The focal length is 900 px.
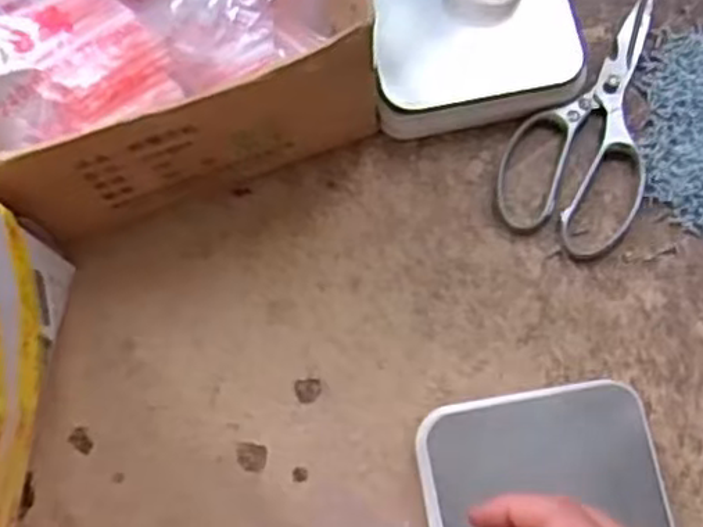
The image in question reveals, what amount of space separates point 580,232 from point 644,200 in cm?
5.1

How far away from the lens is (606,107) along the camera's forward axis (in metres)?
0.628

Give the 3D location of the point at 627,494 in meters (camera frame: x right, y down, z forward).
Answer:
(0.165, 0.138, 0.526)

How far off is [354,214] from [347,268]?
3.8cm

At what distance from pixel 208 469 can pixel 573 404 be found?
23.0 cm

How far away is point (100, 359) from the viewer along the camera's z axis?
1.953 ft

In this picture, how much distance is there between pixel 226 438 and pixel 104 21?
10.74 inches

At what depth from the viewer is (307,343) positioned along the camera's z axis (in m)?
0.592

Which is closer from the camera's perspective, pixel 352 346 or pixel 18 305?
pixel 18 305

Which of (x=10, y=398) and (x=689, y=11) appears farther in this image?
(x=689, y=11)

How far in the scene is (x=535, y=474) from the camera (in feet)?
1.739

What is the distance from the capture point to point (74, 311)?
1.991ft

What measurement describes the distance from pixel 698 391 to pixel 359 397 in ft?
0.728

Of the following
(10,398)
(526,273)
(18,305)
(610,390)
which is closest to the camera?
(10,398)

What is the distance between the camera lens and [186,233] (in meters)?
0.616

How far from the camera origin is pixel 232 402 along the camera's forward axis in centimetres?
58.2

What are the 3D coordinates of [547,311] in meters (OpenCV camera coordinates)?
(0.130, 0.032, 0.593)

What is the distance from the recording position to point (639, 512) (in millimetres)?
524

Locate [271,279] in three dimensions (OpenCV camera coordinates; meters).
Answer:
(-0.053, 0.011, 0.605)

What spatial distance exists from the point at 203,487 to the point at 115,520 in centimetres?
5.6

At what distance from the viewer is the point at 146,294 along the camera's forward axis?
23.90 inches

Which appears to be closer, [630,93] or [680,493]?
[680,493]

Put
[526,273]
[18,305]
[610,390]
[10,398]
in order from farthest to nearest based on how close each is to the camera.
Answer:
[526,273]
[610,390]
[18,305]
[10,398]
